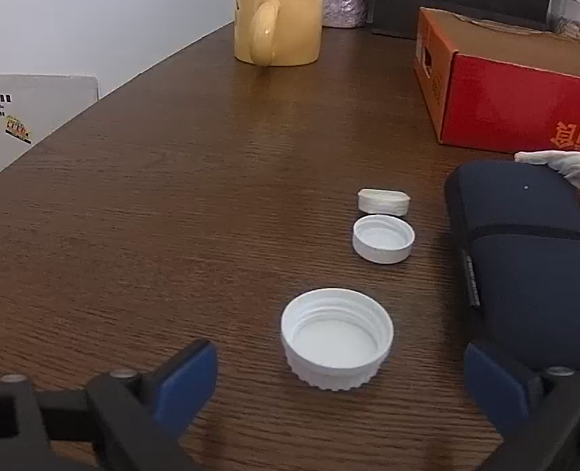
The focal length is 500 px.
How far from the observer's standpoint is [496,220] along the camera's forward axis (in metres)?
0.214

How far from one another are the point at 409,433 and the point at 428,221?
140 mm

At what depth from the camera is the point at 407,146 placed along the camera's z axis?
0.352 metres

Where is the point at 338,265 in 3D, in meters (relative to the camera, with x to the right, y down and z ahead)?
(0.023, 0.014, 0.238)

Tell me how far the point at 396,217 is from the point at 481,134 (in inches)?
5.54

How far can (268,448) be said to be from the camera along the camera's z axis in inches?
6.14

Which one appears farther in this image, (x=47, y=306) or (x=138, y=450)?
(x=47, y=306)

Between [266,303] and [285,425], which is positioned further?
[266,303]

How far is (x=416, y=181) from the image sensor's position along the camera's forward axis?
0.310 meters

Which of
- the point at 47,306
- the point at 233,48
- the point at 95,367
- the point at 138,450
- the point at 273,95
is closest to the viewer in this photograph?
the point at 138,450

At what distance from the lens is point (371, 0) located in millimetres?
711

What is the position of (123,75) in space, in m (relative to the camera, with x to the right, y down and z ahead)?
(-0.344, -0.320, 0.947)

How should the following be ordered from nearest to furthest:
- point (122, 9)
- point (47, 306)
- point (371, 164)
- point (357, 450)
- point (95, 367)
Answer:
point (357, 450) < point (95, 367) < point (47, 306) < point (371, 164) < point (122, 9)

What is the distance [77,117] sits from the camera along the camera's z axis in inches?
15.02

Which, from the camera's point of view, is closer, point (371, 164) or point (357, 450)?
point (357, 450)

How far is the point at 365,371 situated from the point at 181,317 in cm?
8.0

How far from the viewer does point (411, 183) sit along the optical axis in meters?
0.308

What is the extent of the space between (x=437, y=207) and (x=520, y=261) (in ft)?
0.312

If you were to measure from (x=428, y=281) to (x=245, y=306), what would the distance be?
8.6cm

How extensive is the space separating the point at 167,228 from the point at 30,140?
1.026 m

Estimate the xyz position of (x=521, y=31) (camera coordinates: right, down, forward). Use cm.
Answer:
(25.7, -23.1, 48.9)

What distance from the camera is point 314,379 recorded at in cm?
17.6

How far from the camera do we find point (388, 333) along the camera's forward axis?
18.0 centimetres
